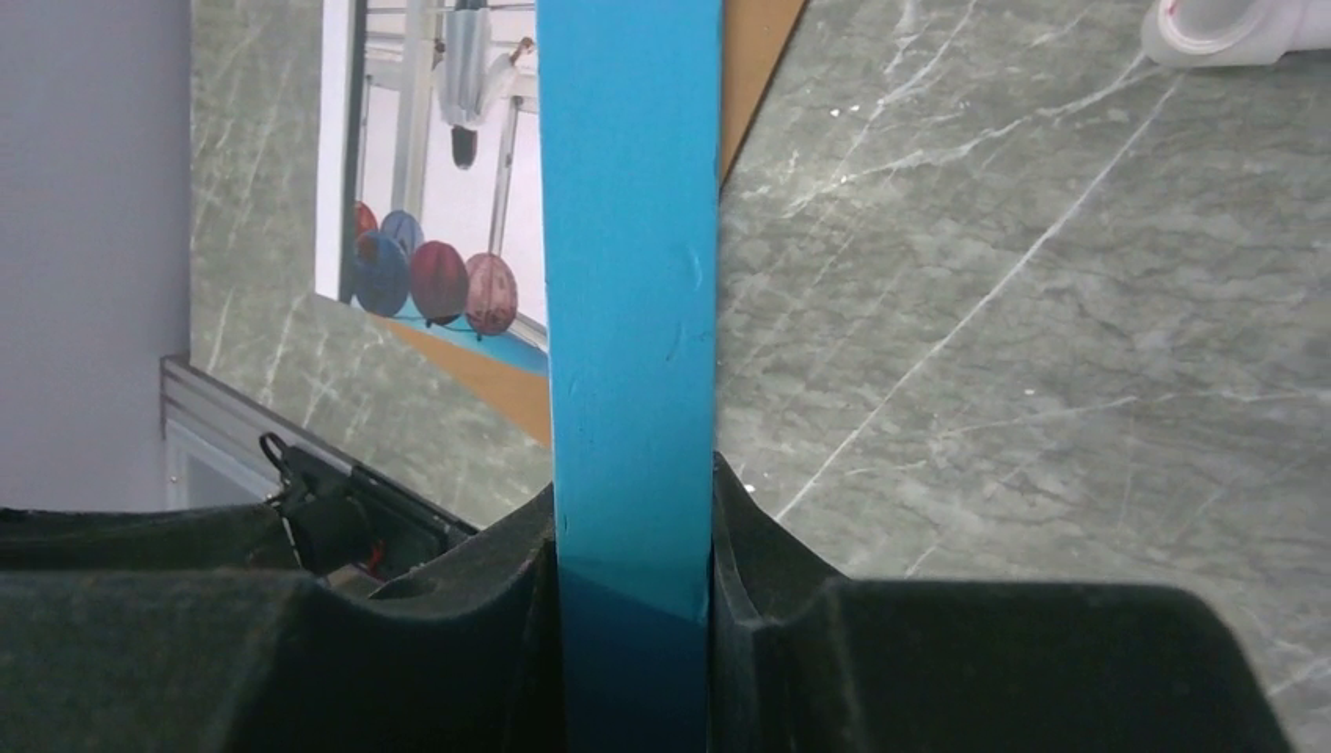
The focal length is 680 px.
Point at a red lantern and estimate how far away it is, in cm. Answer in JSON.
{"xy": [492, 286], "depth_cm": 49.0}
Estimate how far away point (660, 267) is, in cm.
8.1
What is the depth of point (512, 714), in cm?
6.8
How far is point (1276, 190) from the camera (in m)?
0.293
